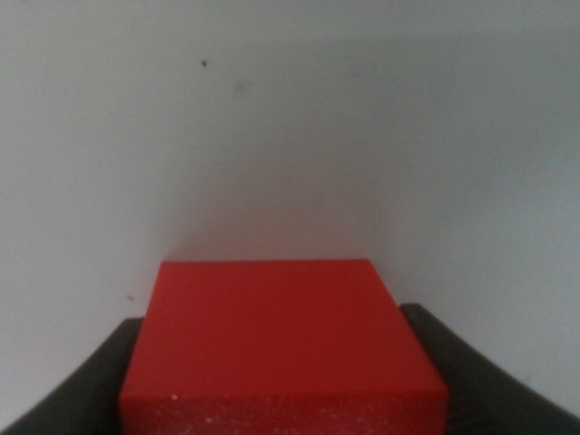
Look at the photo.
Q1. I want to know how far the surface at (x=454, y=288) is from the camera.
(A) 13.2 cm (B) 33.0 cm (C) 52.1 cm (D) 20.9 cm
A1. (A) 13.2 cm

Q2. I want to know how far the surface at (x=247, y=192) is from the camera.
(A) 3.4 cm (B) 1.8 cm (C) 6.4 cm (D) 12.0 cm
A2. (D) 12.0 cm

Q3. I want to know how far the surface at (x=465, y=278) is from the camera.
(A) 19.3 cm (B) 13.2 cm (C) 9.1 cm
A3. (B) 13.2 cm

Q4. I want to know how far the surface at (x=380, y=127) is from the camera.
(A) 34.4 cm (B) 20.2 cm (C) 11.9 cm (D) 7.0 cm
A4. (C) 11.9 cm

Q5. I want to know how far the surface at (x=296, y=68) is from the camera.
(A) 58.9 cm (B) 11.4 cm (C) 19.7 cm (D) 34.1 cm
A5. (B) 11.4 cm

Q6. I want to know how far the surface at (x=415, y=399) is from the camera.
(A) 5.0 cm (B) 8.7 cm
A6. (B) 8.7 cm

